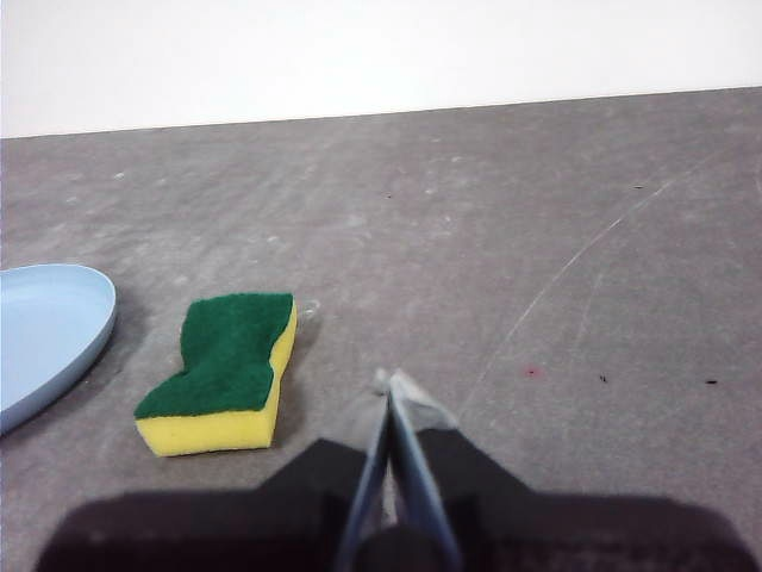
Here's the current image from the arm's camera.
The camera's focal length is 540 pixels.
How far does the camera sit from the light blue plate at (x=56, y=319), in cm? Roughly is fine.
From where the picture was taken, the light blue plate at (x=56, y=319) is about 40 cm away.
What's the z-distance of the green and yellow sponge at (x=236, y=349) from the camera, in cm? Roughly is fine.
The green and yellow sponge at (x=236, y=349) appears at a camera distance of 30 cm.
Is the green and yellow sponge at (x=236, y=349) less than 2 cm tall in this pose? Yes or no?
No.
